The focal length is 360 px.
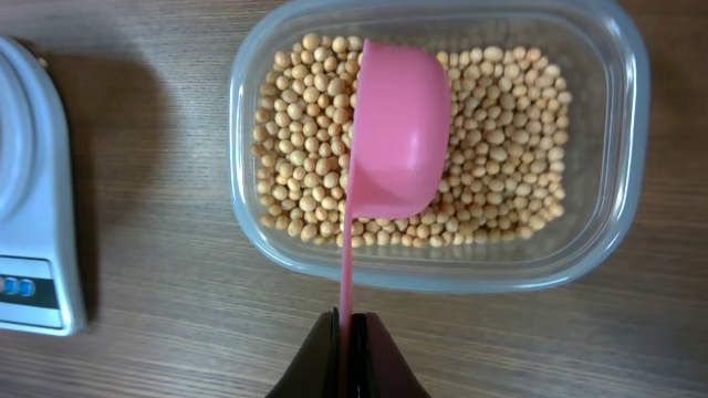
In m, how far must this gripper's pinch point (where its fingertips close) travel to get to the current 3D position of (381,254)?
0.065

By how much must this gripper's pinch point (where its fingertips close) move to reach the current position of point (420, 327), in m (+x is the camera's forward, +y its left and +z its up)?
(0.125, -0.044, -0.045)

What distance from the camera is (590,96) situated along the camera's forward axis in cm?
14.3

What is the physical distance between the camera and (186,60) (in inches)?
9.27

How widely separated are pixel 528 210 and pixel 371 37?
0.107 metres

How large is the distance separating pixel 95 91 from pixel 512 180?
279mm

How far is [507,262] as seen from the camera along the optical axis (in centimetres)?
14.4

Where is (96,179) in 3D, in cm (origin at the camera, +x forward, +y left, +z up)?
(25.8, 18.4, 1.4)

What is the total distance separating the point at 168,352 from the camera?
0.848ft

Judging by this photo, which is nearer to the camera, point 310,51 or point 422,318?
point 310,51

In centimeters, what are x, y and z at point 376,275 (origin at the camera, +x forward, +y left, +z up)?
(14.9, -1.1, -3.2)

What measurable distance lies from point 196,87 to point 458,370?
24.5 centimetres

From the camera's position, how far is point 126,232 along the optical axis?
0.257 meters

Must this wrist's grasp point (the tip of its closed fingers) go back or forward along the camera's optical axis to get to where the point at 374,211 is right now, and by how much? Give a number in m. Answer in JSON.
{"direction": "forward", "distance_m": 0.045}

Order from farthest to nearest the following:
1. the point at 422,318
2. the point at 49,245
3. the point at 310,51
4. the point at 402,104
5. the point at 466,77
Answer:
the point at 49,245
the point at 422,318
the point at 466,77
the point at 310,51
the point at 402,104

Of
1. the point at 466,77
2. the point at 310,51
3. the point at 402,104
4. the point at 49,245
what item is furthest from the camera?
the point at 49,245

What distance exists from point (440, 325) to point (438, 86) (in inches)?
5.73

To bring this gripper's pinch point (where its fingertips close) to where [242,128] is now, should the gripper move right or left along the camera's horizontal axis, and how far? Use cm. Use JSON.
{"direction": "left", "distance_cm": 4.6}

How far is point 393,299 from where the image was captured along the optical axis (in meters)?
0.222

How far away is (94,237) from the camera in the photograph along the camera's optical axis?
263 mm

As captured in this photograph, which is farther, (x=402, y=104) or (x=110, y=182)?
(x=110, y=182)

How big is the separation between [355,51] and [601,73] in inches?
3.79

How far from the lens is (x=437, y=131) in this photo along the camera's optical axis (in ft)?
0.445

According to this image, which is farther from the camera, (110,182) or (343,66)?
(110,182)

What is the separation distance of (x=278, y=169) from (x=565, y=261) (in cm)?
12.2

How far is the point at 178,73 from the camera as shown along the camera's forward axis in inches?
9.34

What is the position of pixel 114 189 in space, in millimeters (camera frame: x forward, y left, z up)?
(256, 169, 6)
